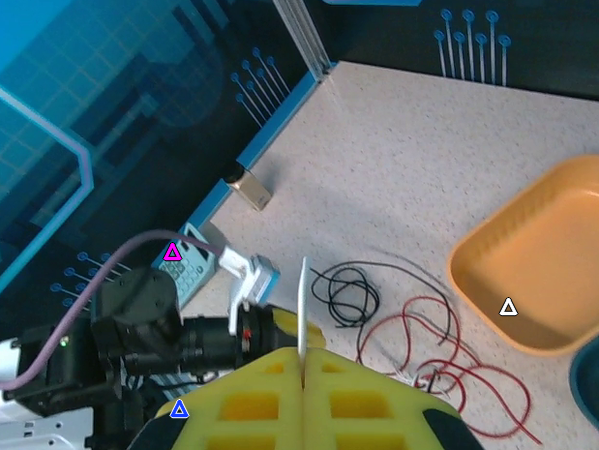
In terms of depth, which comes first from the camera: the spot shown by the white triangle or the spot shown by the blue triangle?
spot shown by the blue triangle
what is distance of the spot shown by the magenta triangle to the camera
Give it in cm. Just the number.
76.6
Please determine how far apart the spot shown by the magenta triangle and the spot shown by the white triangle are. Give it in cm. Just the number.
59.9
